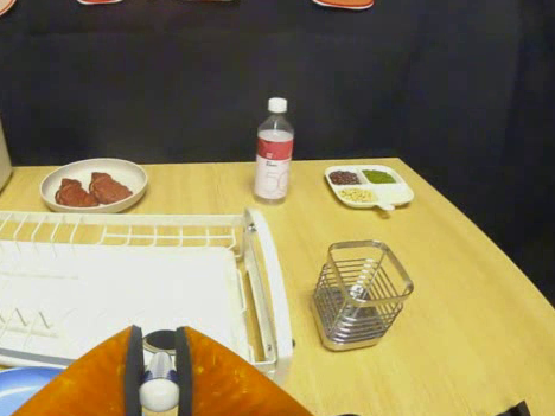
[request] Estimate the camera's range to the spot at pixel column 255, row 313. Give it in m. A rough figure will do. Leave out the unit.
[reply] 0.41
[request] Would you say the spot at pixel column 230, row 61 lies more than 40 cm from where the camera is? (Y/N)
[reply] Y
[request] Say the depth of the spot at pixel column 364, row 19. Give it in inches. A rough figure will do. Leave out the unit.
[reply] 29
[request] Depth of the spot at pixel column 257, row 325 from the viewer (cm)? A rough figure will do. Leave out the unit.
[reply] 39
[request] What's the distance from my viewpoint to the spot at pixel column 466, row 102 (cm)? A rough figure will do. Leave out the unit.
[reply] 85
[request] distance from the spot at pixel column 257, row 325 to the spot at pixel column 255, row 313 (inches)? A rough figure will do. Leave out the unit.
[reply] 1
